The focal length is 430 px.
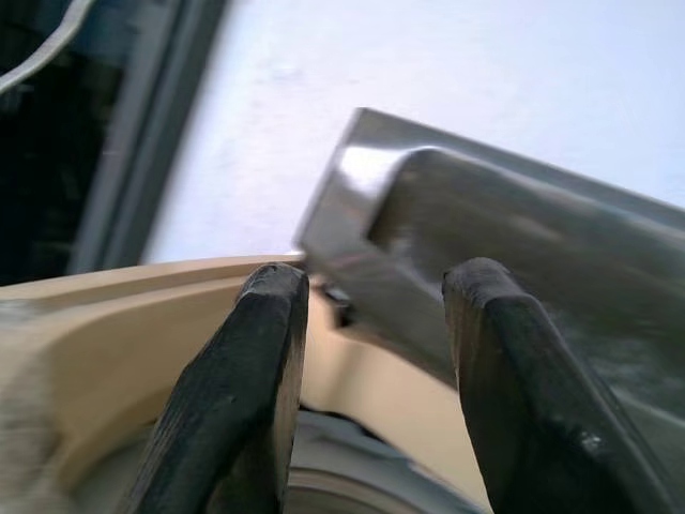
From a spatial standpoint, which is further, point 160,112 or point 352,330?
point 160,112

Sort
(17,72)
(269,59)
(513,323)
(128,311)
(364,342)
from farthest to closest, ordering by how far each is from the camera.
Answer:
(269,59), (17,72), (364,342), (128,311), (513,323)

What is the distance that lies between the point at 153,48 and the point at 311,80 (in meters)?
0.233

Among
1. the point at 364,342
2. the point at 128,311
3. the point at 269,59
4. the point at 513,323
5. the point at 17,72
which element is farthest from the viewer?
the point at 269,59

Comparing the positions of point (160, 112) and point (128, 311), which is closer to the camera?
point (128, 311)

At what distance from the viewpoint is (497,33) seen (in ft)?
1.462

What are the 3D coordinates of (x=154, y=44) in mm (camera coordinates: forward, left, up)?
(593, 258, 281)

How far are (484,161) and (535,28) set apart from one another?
0.695 ft

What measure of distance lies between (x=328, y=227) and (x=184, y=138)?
0.389 m

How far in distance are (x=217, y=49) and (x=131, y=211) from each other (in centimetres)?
26.8

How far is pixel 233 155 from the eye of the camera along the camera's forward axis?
1.995 ft

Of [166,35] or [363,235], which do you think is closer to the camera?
[363,235]

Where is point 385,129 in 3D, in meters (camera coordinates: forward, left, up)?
(0.344, -0.033, 0.096)

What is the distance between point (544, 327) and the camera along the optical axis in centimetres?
6.7

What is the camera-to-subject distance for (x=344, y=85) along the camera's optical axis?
530 mm

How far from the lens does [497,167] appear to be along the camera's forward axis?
1.005 feet

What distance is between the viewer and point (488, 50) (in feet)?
1.478

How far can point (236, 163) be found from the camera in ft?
1.993

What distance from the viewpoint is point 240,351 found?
0.207 feet

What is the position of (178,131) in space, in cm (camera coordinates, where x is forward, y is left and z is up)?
(63.6, 24.2, 17.5)

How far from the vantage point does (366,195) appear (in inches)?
13.62

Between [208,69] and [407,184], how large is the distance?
42.6 cm

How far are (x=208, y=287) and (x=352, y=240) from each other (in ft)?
0.398
